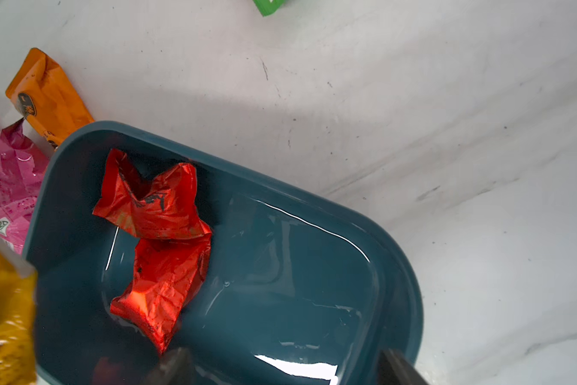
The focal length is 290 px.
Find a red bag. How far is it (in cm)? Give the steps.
Pixel: (170, 263)
Edge pixels: (134, 266), (192, 297)
Span in the image = sqrt((192 - 134)**2 + (297 - 266)**2) = 66 px
Real span ~ 4.4 cm
Distance from the camera = focal length * real span / span in the image = 290 * 4.4 / 66 = 19.3 cm
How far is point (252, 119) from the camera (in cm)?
22.3
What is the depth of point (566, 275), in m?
0.172
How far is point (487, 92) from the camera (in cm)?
18.4
